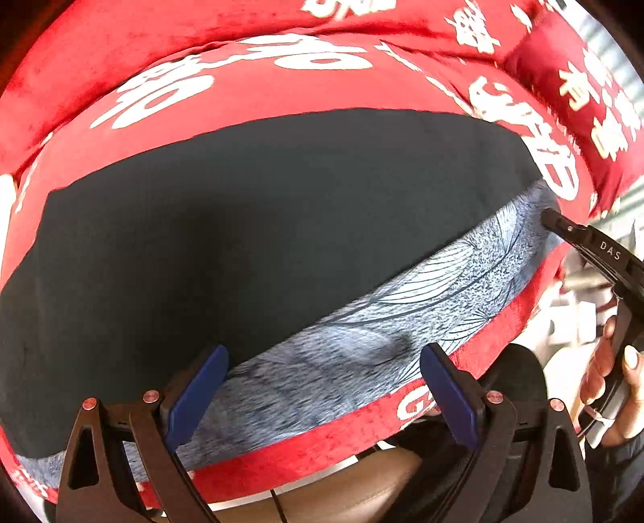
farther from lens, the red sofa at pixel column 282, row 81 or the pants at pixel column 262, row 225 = red sofa
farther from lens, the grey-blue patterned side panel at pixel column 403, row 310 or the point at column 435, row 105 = point at column 435, row 105
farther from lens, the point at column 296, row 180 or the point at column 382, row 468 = point at column 382, row 468
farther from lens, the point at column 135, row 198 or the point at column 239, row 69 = point at column 239, row 69
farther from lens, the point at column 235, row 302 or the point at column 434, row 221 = point at column 434, row 221
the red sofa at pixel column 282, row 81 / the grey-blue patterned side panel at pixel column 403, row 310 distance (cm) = 24
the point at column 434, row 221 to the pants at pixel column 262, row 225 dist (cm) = 11
